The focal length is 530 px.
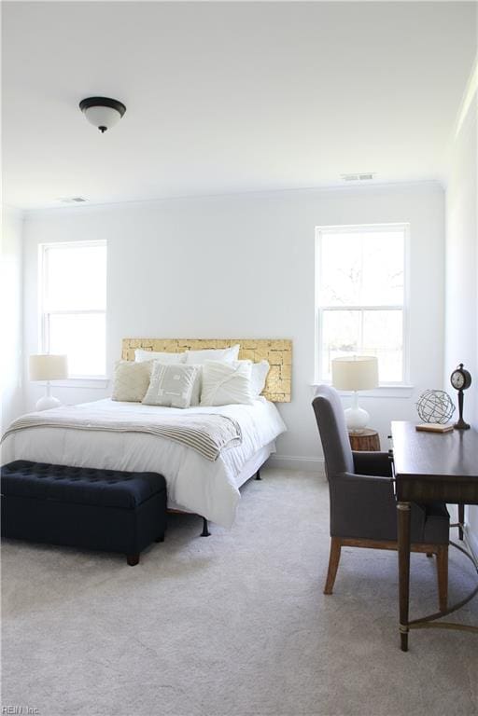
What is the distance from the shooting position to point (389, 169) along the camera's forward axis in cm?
454

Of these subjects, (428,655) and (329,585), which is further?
(329,585)

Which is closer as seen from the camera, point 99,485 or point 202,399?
point 99,485

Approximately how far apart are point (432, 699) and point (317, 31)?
9.31 ft

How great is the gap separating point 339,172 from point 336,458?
9.75 ft

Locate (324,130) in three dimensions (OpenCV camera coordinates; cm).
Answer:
(60, -160, 371)

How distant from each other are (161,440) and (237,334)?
2299mm

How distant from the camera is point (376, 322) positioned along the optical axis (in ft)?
16.9

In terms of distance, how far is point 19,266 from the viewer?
6.20 meters

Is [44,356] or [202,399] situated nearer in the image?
[202,399]

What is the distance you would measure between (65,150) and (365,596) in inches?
146

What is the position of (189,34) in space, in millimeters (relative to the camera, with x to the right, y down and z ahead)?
(-235, -1556, 2527)

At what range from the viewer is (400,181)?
488cm

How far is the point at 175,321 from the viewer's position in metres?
5.64

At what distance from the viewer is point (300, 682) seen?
192 centimetres

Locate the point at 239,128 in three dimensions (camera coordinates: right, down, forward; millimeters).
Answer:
(3, -1604, 3674)

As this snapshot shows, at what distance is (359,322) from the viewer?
5.18 metres

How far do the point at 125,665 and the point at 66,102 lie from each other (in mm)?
3089

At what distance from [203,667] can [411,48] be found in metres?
3.00

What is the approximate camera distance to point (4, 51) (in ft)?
8.87

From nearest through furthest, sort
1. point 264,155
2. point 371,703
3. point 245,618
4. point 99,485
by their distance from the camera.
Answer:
point 371,703
point 245,618
point 99,485
point 264,155

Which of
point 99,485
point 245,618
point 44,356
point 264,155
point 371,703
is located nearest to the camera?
point 371,703

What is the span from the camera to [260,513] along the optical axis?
3826mm
